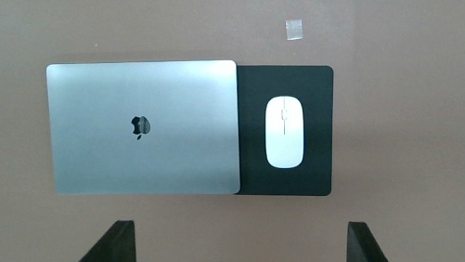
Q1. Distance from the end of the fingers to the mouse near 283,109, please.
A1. 15.8 inches

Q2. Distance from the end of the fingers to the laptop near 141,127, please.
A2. 17.2 inches

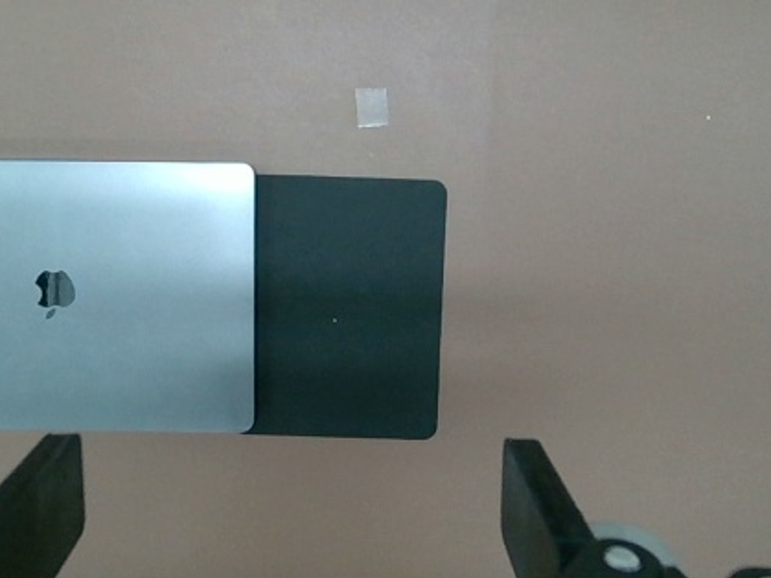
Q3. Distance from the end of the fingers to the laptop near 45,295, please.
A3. 17.3 inches

